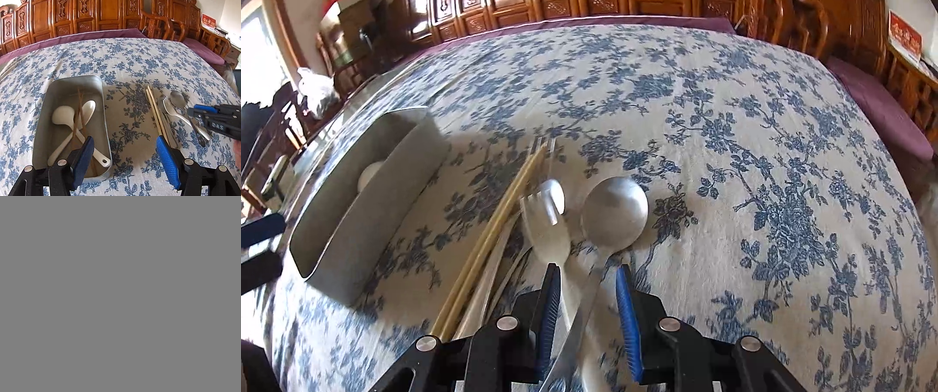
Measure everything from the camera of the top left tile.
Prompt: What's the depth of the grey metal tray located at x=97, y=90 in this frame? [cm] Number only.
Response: 29.3

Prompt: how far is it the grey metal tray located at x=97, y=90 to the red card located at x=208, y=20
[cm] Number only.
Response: 182.6

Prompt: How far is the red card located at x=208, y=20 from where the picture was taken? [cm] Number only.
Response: 112.2

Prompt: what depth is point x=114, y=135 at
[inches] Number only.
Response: 9.0

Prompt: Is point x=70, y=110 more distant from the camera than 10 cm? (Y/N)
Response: Y

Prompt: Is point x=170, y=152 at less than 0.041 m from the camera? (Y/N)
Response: N

